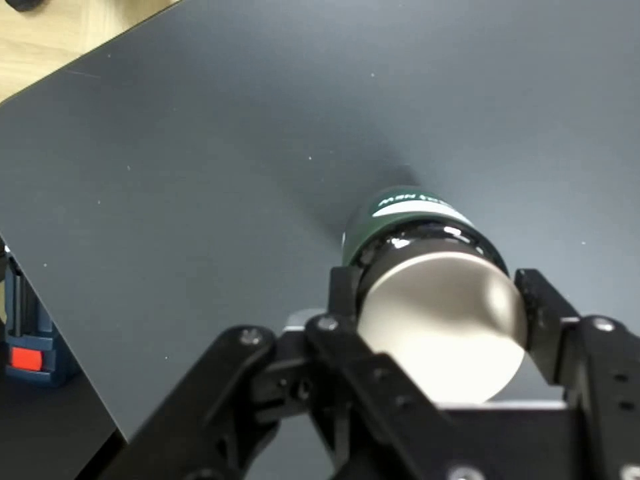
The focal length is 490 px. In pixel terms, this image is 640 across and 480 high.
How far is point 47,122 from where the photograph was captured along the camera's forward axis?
0.32 m

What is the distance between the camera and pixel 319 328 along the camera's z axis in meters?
0.12

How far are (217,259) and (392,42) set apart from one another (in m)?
0.17

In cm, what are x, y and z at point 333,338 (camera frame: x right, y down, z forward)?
(0.3, 2.4, 11.7)

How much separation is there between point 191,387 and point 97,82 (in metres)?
0.26

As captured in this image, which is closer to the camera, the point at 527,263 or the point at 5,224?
the point at 527,263

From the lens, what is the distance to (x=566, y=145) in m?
0.28

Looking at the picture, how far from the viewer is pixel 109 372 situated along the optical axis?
350mm

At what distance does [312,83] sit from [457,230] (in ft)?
0.51

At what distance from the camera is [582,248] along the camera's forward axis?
11.41 inches

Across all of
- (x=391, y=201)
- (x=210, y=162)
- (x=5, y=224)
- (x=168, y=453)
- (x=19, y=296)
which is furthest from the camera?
(x=19, y=296)

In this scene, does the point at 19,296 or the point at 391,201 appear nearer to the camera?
the point at 391,201

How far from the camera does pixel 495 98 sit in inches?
10.92

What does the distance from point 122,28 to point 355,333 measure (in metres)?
1.08

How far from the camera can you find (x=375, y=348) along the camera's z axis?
14.8 cm

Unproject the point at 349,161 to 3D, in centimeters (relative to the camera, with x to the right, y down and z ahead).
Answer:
(1.8, -4.8, 29.6)

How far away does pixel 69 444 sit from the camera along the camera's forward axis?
0.80 metres

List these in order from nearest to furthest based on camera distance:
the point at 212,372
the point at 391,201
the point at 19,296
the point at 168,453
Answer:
1. the point at 168,453
2. the point at 212,372
3. the point at 391,201
4. the point at 19,296

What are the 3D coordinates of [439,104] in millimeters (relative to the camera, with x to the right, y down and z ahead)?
(70, -79, 282)

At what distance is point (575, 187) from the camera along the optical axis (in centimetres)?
28.3

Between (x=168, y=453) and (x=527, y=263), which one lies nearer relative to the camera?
(x=168, y=453)

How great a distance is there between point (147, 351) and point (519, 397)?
0.25 metres
